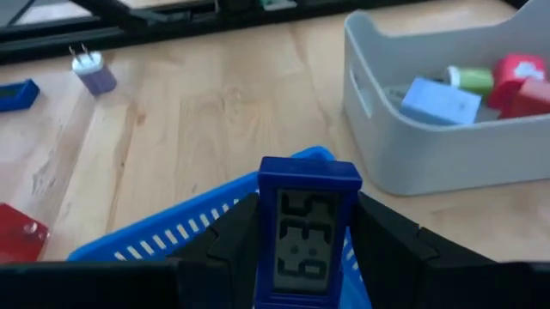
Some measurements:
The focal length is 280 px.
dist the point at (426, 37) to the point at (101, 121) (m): 0.33
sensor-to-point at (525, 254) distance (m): 0.18
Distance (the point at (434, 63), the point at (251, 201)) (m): 0.25
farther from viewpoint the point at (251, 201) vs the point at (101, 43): point at (101, 43)
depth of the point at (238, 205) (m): 0.09
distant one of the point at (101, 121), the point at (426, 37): point at (101, 121)
